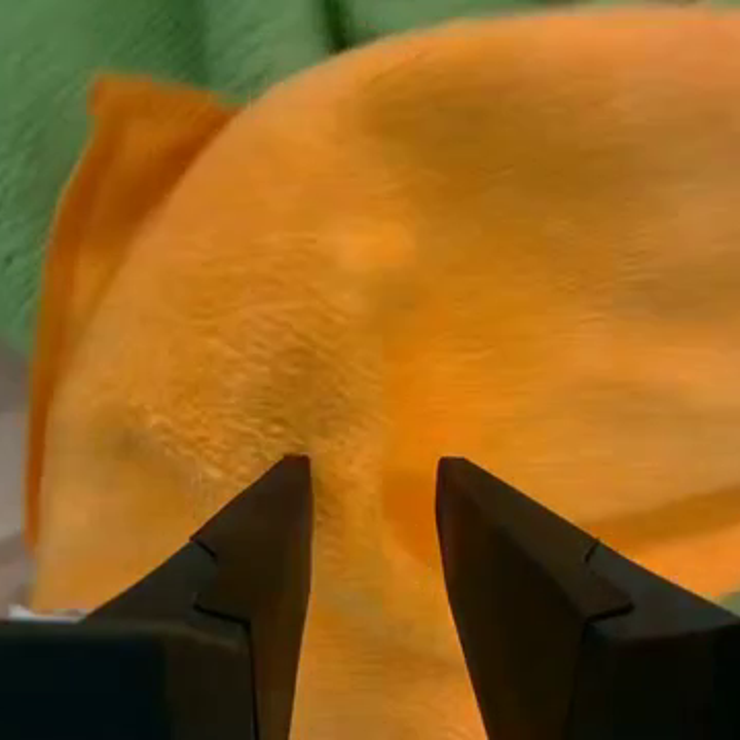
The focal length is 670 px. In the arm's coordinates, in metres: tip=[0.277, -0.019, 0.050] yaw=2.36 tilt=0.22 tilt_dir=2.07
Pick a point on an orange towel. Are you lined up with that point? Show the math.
Orange towel: at (560, 249)
Going straight down, the gripper lands at: (383, 492)
Offset right in the image ≈ 0.033 m
Offset up in the image ≈ 0.037 m
Image right, in the arm's axes = (cos(yaw), sin(yaw)) = (cos(2.36), sin(2.36)) = (-0.710, 0.704)
Image up, in the arm's axes = (-sin(yaw), cos(yaw)) = (-0.704, -0.710)
Move = offset right × image right + offset up × image up = 0.033 × (-0.710, 0.704) + 0.037 × (-0.704, -0.710) = (-0.049, -0.003) m
Target = tip + move = (0.277, -0.019) + (-0.049, -0.003) = (0.228, -0.022) m
Length of the move = √((-0.049)² + (-0.003)²) = 0.049 m
Lined up (within 0.02 m)? 0.049 ≥ 0.02, so no
